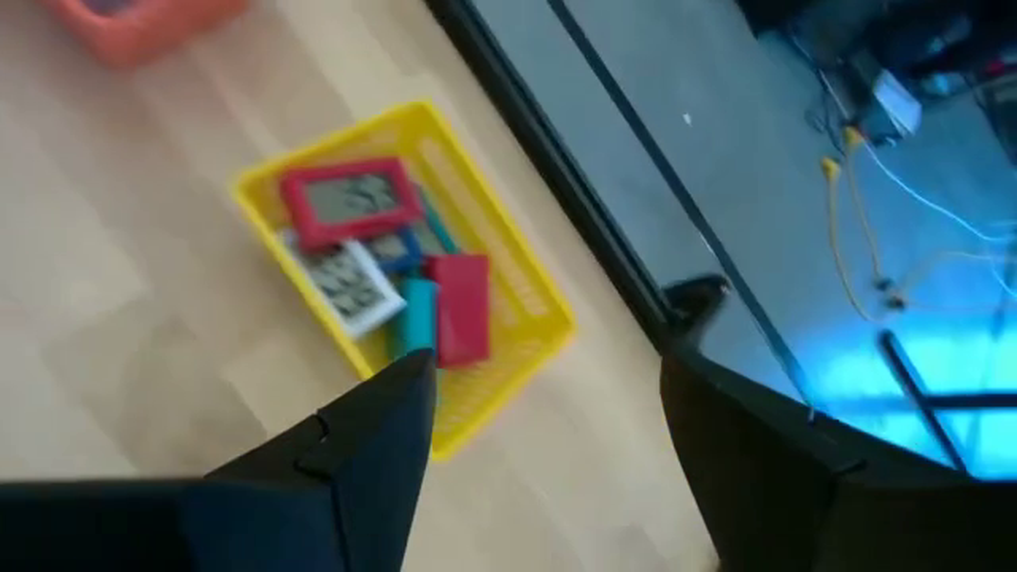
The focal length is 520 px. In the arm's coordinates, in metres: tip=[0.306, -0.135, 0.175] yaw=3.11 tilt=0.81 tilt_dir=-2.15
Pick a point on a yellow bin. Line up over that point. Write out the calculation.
Yellow bin: at (404, 272)
Where the gripper would land: (351, 415)
Error right in the image: about 0.017 m
Error up in the image: about 0.076 m
Image right, in the arm's axes = (cos(yaw), sin(yaw)) = (cos(3.11), sin(3.11)) = (-1.000, 0.032)
Image up, in the arm's axes = (-sin(yaw), cos(yaw)) = (-0.032, -1.000)
Move = error right * image right + error up * image up = 0.017 * (-1.000, 0.032) + 0.076 * (-0.032, -1.000) = (-0.019, -0.075) m
Goal = tip + move = (0.306, -0.135) + (-0.019, -0.075) = (0.287, -0.210) m
Length of the move = sqrt((-0.019)^2 + (-0.075)^2) = 0.077 m
Lined up before moving (within 0.02 m)? 0.077 >= 0.02, so no
